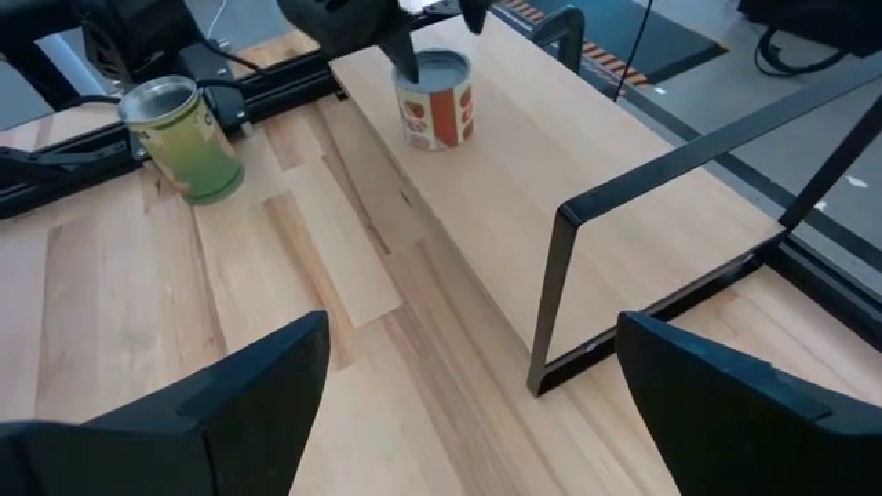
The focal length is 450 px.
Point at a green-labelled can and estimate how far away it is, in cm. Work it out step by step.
Pixel: (182, 135)
Edge pixels: (151, 157), (216, 121)
Size in pixels = sqrt((216 - 151)^2 + (157 - 121)^2) = 74 px
True size: about 6.3 cm
Depth = focal length * true size / size in pixels = 450 * 6.3 / 74 = 38.3 cm
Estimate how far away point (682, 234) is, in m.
0.31
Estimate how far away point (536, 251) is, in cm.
31.2
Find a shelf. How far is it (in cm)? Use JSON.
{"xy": [579, 164], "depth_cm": 35.8}
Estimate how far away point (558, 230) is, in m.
0.16
